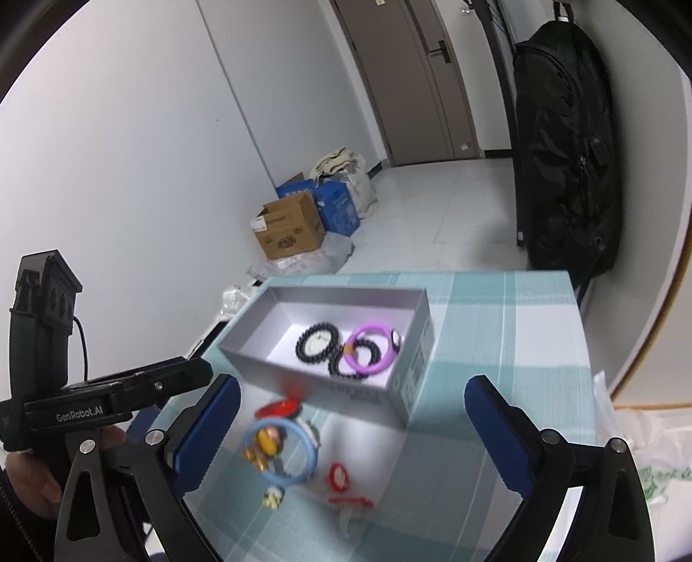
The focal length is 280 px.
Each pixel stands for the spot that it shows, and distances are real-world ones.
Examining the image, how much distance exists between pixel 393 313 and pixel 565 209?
1.022 ft

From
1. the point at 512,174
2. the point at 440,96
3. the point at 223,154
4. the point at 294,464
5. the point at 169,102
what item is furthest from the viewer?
the point at 440,96

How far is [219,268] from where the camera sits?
1107 millimetres

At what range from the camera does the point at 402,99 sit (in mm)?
1993

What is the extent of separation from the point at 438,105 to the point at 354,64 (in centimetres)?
80.7

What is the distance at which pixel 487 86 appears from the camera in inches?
62.20

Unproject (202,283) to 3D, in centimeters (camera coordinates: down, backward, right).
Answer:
(0.5, -103.7, -58.9)

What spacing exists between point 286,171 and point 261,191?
234 mm

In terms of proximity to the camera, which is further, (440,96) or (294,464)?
(440,96)

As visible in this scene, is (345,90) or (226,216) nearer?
(226,216)

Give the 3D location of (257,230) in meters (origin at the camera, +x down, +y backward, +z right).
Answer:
(-0.225, -1.167, -0.385)

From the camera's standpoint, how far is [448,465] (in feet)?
0.493

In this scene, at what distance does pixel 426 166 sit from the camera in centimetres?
219.7

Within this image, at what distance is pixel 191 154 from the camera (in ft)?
3.071

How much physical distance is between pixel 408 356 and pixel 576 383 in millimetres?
142

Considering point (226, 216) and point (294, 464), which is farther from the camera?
point (226, 216)

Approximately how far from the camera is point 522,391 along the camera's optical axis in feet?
0.559

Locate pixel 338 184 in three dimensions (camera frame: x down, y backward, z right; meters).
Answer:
(-0.508, -1.415, -0.042)

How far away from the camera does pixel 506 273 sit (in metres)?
0.283

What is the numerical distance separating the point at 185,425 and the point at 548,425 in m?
0.213

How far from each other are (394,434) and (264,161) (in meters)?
1.403

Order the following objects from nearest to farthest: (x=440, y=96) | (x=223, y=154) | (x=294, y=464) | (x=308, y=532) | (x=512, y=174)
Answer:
(x=308, y=532)
(x=294, y=464)
(x=223, y=154)
(x=512, y=174)
(x=440, y=96)

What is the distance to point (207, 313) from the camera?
1.059 meters
